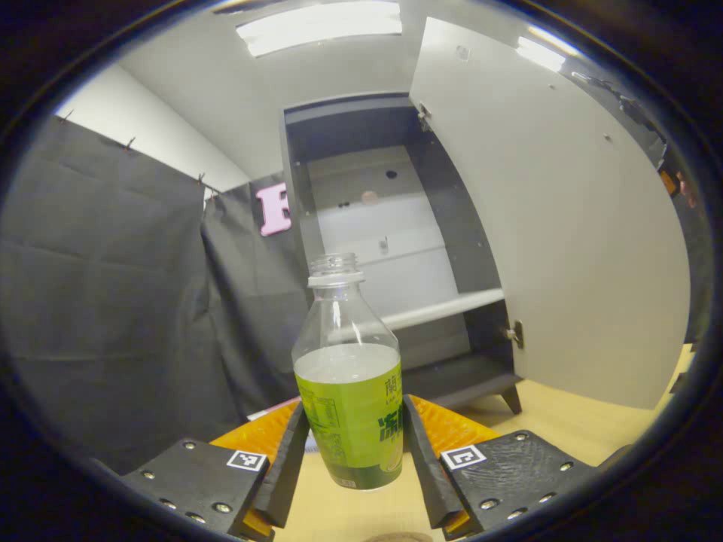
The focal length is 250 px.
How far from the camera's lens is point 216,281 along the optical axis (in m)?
1.083

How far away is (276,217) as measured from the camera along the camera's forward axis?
1223 millimetres

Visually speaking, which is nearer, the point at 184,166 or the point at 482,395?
the point at 482,395

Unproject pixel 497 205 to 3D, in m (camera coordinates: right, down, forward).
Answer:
(0.260, -0.140, 0.391)

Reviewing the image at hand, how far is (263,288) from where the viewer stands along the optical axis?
108.5 centimetres

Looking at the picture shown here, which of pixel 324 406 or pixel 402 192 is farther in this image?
pixel 402 192

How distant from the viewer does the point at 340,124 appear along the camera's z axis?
597mm

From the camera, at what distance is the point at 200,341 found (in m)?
0.875

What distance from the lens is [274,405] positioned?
91.7cm

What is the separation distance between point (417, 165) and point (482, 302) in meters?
0.588

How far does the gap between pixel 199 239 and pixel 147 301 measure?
56.7 centimetres

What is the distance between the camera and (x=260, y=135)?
2.149m

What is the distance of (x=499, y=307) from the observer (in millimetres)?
459

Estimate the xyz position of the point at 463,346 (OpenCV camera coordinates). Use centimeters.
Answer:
(33.4, 27.6, 69.7)

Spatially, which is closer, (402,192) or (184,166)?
(402,192)

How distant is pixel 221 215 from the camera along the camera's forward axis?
1205 millimetres

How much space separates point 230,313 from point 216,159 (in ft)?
6.967

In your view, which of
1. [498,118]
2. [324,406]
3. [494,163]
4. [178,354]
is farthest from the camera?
[178,354]

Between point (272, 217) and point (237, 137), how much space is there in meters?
1.864

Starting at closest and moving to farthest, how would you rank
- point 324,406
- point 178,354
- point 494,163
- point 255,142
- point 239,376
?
point 324,406
point 494,163
point 178,354
point 239,376
point 255,142

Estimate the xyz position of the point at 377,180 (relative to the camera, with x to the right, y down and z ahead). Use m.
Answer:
(0.060, -0.362, 0.790)

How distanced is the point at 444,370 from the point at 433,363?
0.094m

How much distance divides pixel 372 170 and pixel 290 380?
41.70 inches
